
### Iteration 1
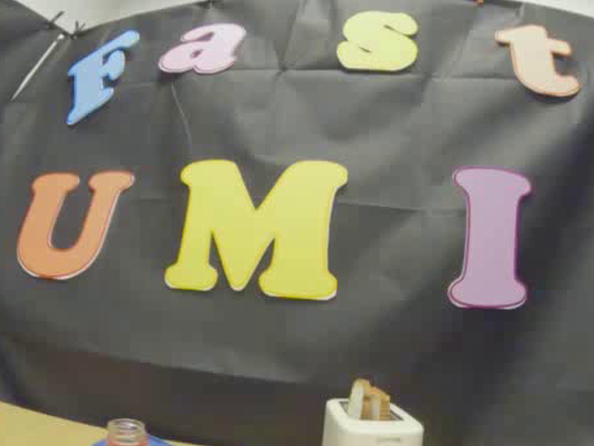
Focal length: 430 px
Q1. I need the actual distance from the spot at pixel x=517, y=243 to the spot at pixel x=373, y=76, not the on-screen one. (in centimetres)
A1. 53.8 cm

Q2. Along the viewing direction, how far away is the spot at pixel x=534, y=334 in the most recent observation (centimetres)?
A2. That's 70.7 cm.

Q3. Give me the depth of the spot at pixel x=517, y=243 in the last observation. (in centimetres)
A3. I'd estimate 76.4 cm.


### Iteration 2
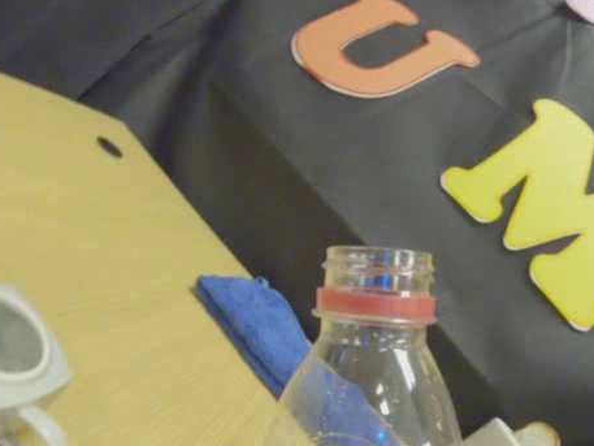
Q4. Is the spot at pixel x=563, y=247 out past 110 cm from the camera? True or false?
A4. False

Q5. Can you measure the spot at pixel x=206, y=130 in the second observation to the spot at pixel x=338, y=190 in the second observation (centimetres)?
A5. The distance is about 28.5 cm.

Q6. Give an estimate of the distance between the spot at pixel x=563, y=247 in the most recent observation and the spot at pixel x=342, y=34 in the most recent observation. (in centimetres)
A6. Just about 60.7 cm.

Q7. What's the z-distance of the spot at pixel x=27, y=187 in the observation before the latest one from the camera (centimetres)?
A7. Roughly 95.3 cm from the viewpoint.

